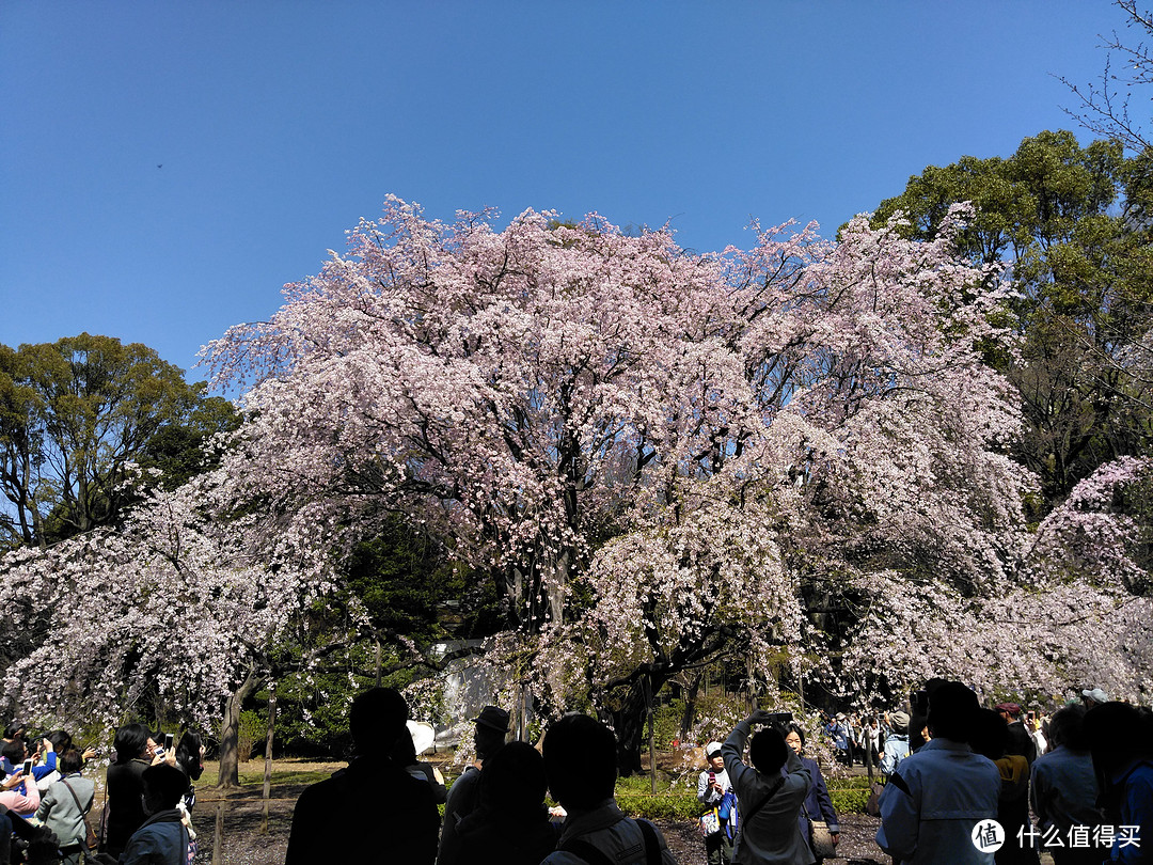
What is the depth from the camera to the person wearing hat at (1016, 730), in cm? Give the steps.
Edge pixels: (1010, 702), (1029, 766)
Physical size across the line of sight ≈ 39.2 cm
Apparent size = √((1029 − 1010)² + (766 − 702)²) = 67 px
Focal length ≈ 720 px
Depth = focal length × physical size ÷ apparent size = 720 × 39.2 ÷ 67 = 421.3 cm
